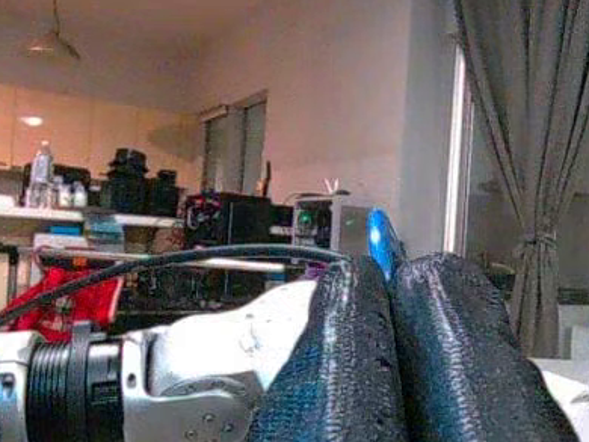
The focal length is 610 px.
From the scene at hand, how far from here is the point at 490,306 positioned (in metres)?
0.07

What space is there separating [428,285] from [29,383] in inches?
9.39

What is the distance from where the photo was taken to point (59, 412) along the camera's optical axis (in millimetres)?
266

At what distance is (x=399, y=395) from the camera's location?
0.211 ft

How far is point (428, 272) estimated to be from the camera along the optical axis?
8.2 centimetres

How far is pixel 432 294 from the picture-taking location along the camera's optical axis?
0.249 ft

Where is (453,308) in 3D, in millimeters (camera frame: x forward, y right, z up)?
(72, 19, -11)

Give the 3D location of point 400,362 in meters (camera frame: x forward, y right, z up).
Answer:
(0.070, 0.013, -0.017)

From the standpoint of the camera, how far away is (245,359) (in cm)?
26.7

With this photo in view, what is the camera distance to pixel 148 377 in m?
0.27

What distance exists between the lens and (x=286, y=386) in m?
0.07

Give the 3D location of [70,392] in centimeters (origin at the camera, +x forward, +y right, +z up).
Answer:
(26.6, -9.5, -7.4)

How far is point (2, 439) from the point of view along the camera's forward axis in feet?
0.85

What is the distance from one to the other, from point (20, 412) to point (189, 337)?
7.4cm
